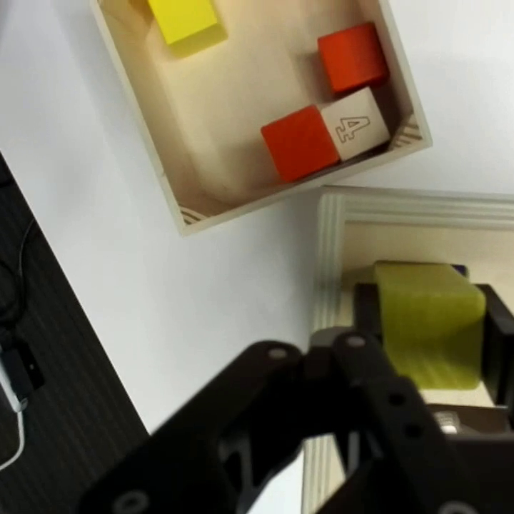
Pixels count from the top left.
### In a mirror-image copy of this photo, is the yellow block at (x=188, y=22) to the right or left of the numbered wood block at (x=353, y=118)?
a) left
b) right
b

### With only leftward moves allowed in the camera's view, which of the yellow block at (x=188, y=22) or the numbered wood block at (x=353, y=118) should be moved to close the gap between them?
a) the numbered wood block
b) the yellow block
a

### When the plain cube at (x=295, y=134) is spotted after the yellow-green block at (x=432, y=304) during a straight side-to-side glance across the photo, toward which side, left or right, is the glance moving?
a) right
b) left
b

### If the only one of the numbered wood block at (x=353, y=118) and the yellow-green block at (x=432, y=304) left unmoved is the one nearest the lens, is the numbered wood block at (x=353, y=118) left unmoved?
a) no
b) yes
a

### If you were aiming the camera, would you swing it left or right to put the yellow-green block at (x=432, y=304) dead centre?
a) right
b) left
a

